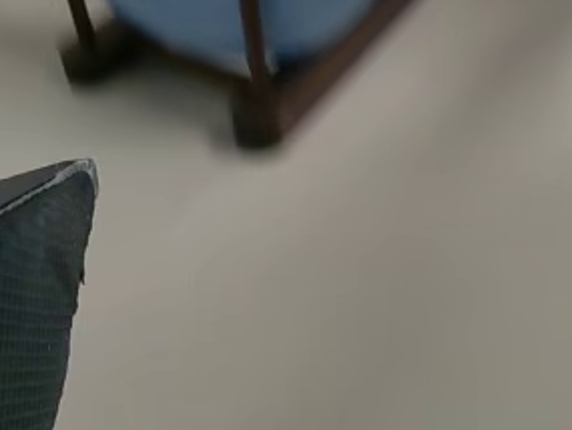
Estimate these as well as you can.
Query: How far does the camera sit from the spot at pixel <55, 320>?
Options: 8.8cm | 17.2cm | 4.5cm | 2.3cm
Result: 8.8cm
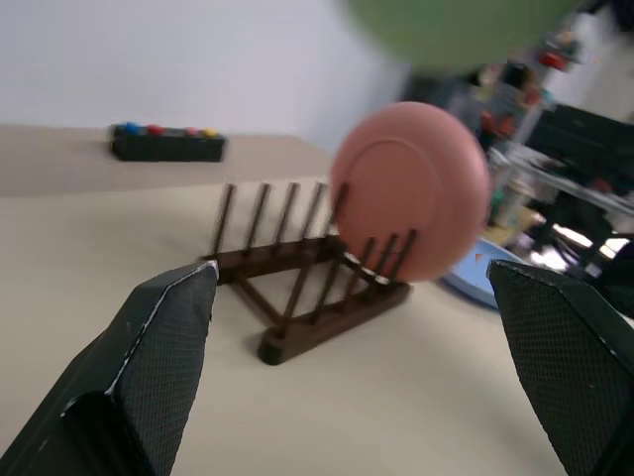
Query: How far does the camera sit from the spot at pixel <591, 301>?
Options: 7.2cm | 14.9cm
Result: 7.2cm
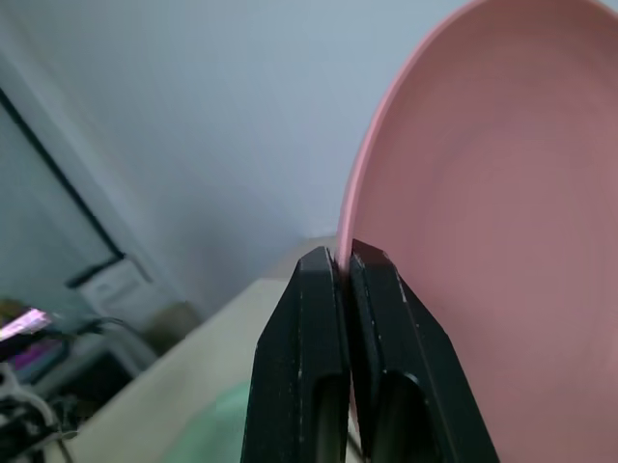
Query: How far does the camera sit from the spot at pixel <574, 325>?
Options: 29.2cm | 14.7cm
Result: 14.7cm
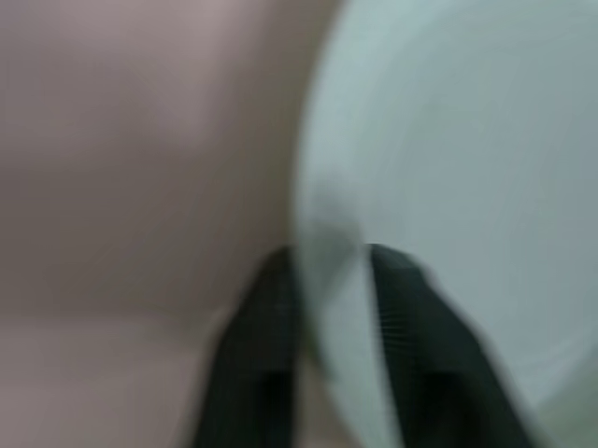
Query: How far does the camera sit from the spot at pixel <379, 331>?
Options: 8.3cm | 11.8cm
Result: 8.3cm
